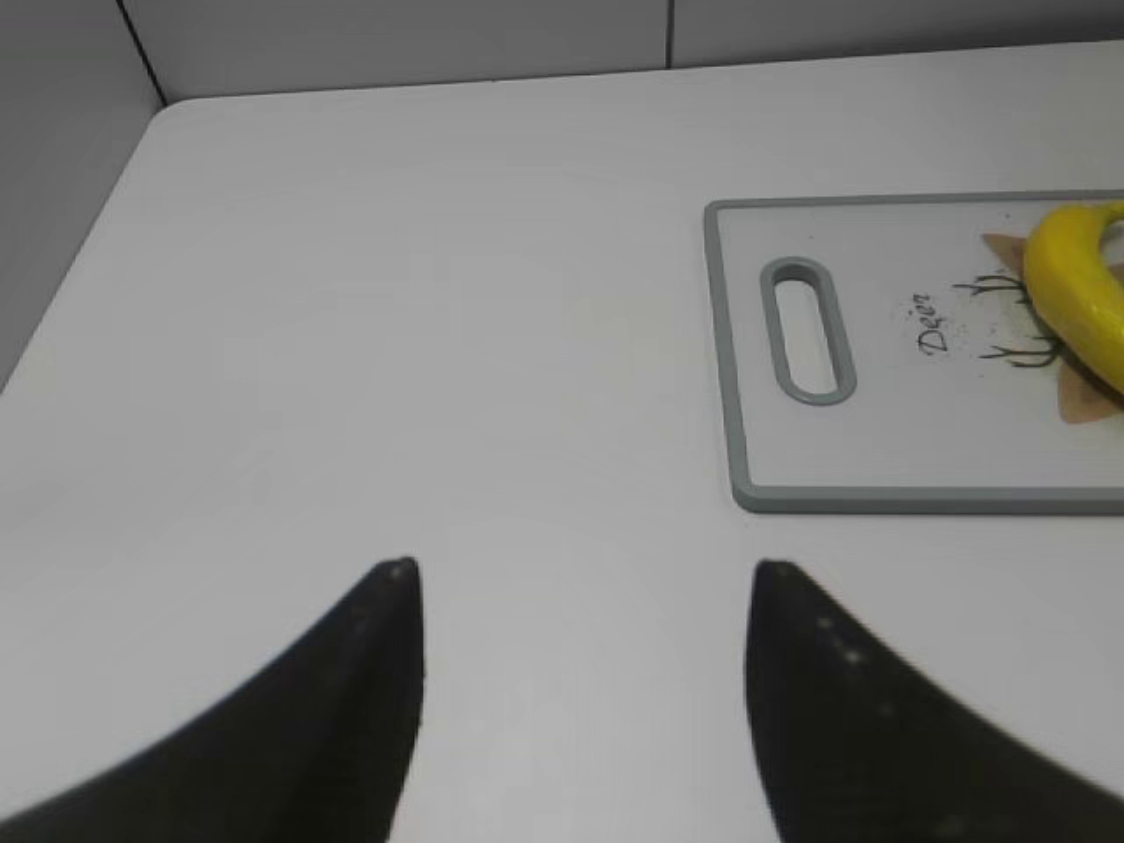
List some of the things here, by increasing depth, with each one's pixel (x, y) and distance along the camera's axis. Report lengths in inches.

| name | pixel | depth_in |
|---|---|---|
| white cutting board | [945, 413] | 16.7 |
| yellow banana | [1068, 280] | 17.1 |

